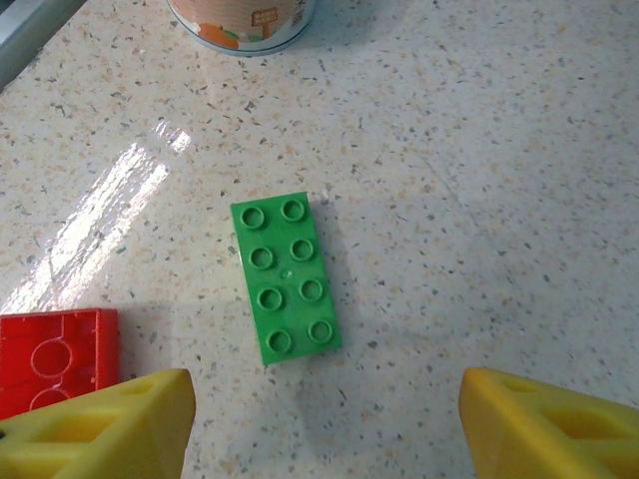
1. Robot, how far forward along the gripper's pointing direction is the red brick located at (50, 360) from your fingertips? Round it. Answer in a sentence.
Ignoring sideways offset, the red brick located at (50, 360) is ahead of the fingertips along the tool axis by 3 centimeters.
2. Measure the gap from the fingertips to the round silver-topped tin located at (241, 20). Round it. Answer in a sentence.
Measured from the fingertips, the round silver-topped tin is 15 centimeters away.
3. Tell me the along-axis distance from the gripper's tips to the flat green brick located at (287, 276). Round it. Answer in a sentence.
Only counting the approach direction, the flat green brick located at (287, 276) is forward of the fingertip plane by 6 centimeters.
4. How far sideways must you move the gripper to be aligned with the red brick located at (50, 360)? Round it. Answer in a sentence.
The side-to-side move that centers the gripper on the red brick located at (50, 360) is 9 centimeters to the left.
5. Right or left: which way to slide the gripper toward the flat green brick located at (287, 276)? Answer in a sentence.
To line up with the flat green brick located at (287, 276), the gripper must shift left.
